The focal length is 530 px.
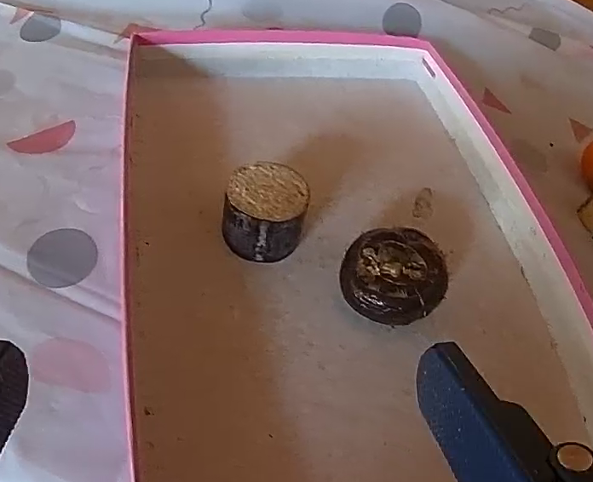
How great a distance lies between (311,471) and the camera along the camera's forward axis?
0.173 metres

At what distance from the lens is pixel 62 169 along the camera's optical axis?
236 millimetres

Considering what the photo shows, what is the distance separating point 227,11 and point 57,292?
0.806 feet

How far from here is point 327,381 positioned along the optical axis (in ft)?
0.639

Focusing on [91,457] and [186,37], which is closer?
[91,457]

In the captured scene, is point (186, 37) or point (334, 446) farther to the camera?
point (186, 37)

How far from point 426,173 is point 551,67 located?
8.25 inches

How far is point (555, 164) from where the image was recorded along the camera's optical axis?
32.1cm

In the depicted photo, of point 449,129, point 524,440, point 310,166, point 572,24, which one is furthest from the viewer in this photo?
point 572,24

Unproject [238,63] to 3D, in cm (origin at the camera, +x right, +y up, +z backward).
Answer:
(-3.2, 10.4, -29.5)

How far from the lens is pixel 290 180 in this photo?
21.7cm

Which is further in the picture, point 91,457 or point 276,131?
point 276,131

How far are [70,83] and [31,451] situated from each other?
214mm

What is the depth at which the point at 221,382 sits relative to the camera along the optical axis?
0.613 feet

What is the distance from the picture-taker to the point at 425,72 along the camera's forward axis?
0.317 m

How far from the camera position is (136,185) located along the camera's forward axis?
0.771 ft

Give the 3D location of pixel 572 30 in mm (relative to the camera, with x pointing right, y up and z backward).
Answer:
(285, 200, -442)

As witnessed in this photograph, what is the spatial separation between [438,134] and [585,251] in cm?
11.4

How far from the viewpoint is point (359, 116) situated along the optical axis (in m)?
0.296

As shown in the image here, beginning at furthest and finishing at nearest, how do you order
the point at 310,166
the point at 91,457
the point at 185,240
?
the point at 310,166, the point at 185,240, the point at 91,457

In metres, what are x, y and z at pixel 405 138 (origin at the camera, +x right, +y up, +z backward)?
(0.063, 0.057, -0.291)

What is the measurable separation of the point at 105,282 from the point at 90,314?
0.63 inches

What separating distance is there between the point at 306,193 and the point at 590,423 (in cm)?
16.4
